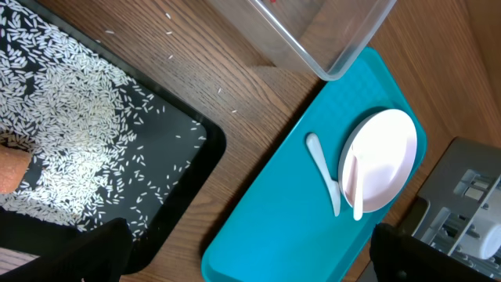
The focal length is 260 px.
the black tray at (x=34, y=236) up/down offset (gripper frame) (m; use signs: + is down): 0.111
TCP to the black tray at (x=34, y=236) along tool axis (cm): 10.1
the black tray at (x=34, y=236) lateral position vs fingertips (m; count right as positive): -0.202
